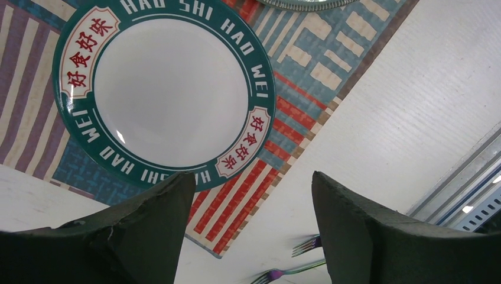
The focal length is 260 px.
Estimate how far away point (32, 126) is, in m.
0.258
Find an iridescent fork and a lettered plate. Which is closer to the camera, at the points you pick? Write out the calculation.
Iridescent fork: pixel (312, 244), depth ≈ 35.9 cm
Lettered plate: pixel (162, 74), depth ≈ 24.4 cm
Comparison: 24.4 < 35.9
Answer: lettered plate
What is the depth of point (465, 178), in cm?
34.6
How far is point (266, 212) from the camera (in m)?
0.333
